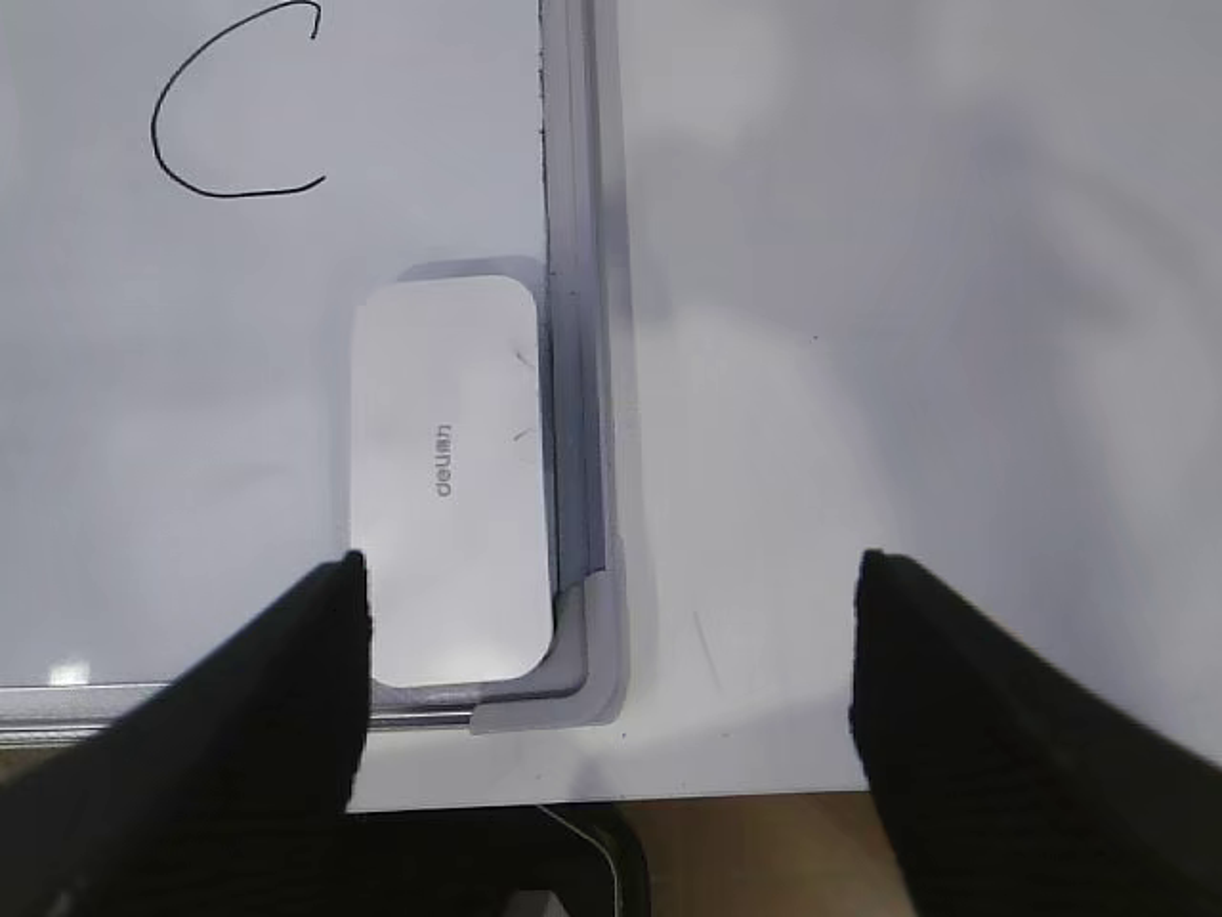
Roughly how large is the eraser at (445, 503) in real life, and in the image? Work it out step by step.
Real size ≈ 13.3 cm
Endpoints: (435, 279), (454, 684)
Size in the image = √((454 − 435)² + (684 − 279)²) = 405 px
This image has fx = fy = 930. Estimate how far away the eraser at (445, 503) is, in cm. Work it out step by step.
Distance = focal length × real size ÷ size in the image = 930 × 13.3 ÷ 405 = 30.5 cm
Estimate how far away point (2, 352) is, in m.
0.350
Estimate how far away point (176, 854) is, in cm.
7.0
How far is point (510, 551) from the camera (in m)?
0.291
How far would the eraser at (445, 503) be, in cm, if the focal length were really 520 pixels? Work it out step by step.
Distance = focal length × real size ÷ size in the image = 520 × 13.3 ÷ 405 = 17.1 cm
